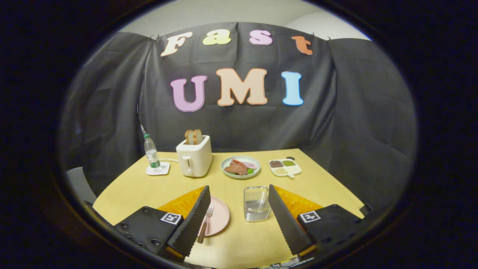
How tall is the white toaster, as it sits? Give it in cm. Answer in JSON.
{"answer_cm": 17.3}
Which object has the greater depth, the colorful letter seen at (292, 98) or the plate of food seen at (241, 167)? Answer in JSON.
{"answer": "colorful letter"}
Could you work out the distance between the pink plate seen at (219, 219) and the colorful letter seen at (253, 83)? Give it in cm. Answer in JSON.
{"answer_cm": 90.5}
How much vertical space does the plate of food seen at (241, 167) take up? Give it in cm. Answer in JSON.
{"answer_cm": 4.8}
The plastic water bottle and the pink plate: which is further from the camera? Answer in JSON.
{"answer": "plastic water bottle"}
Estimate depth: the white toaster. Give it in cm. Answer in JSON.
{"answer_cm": 50.3}
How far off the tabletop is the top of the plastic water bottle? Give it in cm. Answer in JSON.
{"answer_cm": 20.7}
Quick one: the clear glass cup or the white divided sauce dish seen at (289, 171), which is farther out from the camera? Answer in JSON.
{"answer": "white divided sauce dish"}
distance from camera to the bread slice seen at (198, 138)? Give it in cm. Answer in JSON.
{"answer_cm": 59.5}
